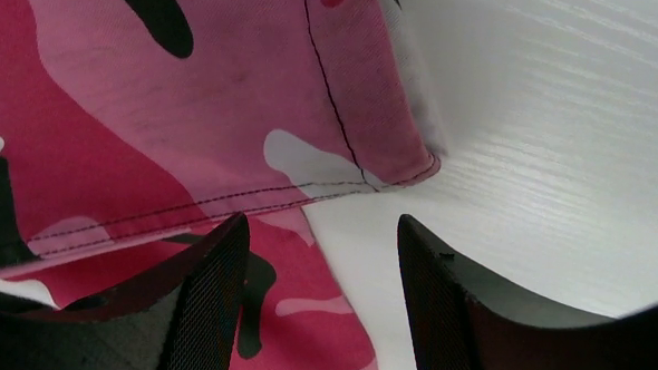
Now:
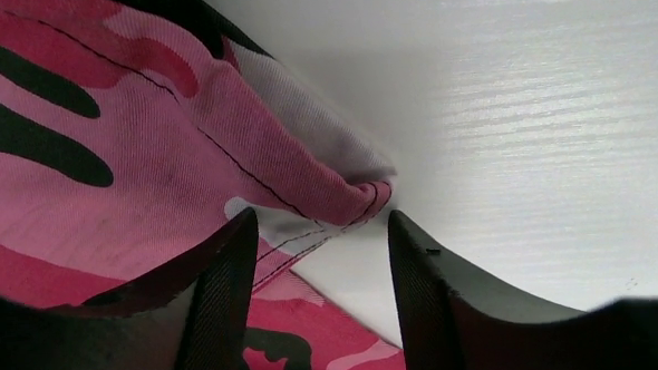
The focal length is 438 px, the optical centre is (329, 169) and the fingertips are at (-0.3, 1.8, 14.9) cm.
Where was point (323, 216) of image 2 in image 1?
[376, 168]
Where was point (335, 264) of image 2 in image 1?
[340, 208]
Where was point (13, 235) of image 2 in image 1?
[62, 63]
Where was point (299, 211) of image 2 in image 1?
[355, 157]
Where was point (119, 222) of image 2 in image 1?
[171, 95]
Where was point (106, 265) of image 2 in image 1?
[131, 129]
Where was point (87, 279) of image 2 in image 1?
[103, 134]
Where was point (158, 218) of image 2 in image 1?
[210, 108]
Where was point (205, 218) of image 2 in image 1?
[253, 129]
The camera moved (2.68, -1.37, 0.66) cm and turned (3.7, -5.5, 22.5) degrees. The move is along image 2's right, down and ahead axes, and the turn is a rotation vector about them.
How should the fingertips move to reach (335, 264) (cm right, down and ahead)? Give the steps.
In image 1: (340, 208)
Lens distortion: small
Corrected for the turn = (340, 208) rotated by (-3.7, 5.5, -22.5) degrees = (401, 221)
Parallax in x = 401 - 335 = 66 px
Pixels from centre = 401 - 329 = 72 px
Depth = (focal length * move right - pixels from centre * move ahead) / parallax = (438 * 2.68 - 72 * 0.66) / 66 = (1173.84 - 47.52) / 66 = 1126.32 / 66 = 17.1 cm
Right of the camera = (x - centre x) * depth / focal length = (335 - 329) * 17.1 / 438 = 0.2 cm
Down from the camera = (y - centre y) * depth / focal length = (264 - 169) * 17.1 / 438 = 3.7 cm
From the fingertips = (right, down, depth) - fingertips = (0.2, 3.7, 17.1) - (-0.3, 1.8, 14.9) = (0.5, 1.9, 2.2) cm
Between the fingers? no
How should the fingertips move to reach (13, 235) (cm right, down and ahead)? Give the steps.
In image 1: (62, 63)
Lens distortion: small
Corrected for the turn = (62, 63) rotated by (-3.7, 5.5, -22.5) degrees = (104, 192)
Parallax in x = 104 - 13 = 91 px
Pixels from centre = 104 - 329 = -225 px
Depth = (focal length * move right - pixels from centre * move ahead) / parallax = (438 * 2.68 - (-225) * 0.66) / 91 = (1173.84 - (-148.5)) / 91 = 1322.34 / 91 = 14.5 cm
Right of the camera = (x - centre x) * depth / focal length = (13 - 329) * 14.5 / 438 = -10.5 cm
Down from the camera = (y - centre y) * depth / focal length = (235 - 169) * 14.5 / 438 = 2.2 cm
From the fingertips = (right, down, depth) - fingertips = (-10.5, 2.2, 14.5) - (-0.3, 1.8, 14.9) = (-10.2, 0.4, -0.4) cm
Between the fingers? no
